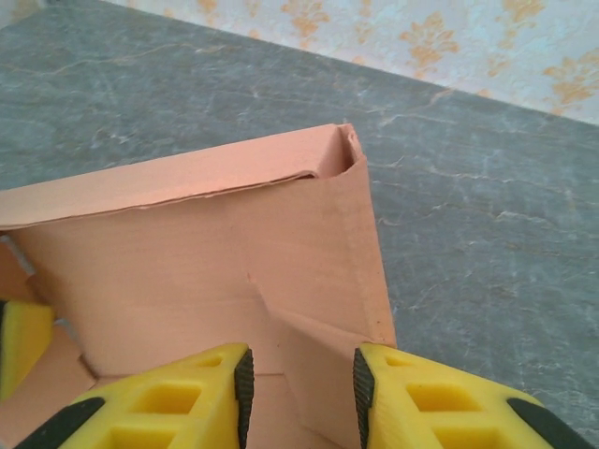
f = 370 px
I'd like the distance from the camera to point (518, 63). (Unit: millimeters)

~349 millimeters

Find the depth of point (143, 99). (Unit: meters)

~0.379 meters

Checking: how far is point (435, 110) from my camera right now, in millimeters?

~365 millimeters

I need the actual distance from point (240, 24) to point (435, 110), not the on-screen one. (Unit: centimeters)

~27.2 centimeters

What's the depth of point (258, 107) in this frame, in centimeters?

~36.9 centimeters

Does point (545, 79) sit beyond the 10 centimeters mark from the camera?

yes

